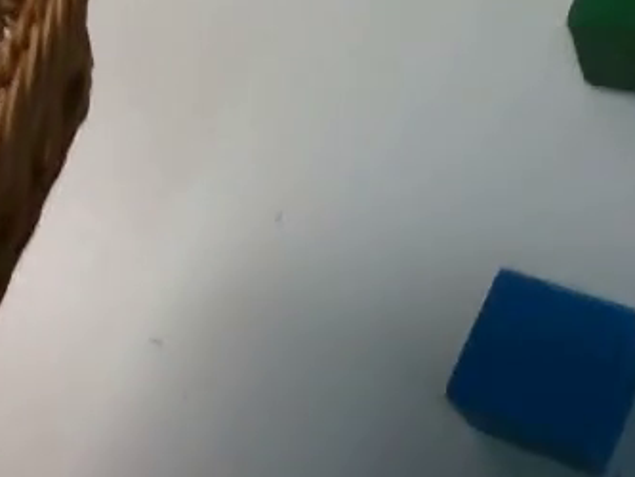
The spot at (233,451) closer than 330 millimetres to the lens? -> nope
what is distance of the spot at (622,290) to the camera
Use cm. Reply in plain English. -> The spot at (622,290) appears at a camera distance of 43.3 centimetres.
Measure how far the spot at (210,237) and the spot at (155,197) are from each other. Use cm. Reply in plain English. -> The segment joining the spot at (210,237) and the spot at (155,197) has a length of 3.7 centimetres.
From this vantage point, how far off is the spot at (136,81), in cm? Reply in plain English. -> The depth of the spot at (136,81) is 55.6 centimetres.
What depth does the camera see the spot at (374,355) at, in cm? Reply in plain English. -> In camera coordinates, the spot at (374,355) has a depth of 45.5 centimetres.
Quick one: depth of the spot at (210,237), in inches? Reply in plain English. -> From the viewpoint of this photo, the spot at (210,237) is 19.9 inches away.
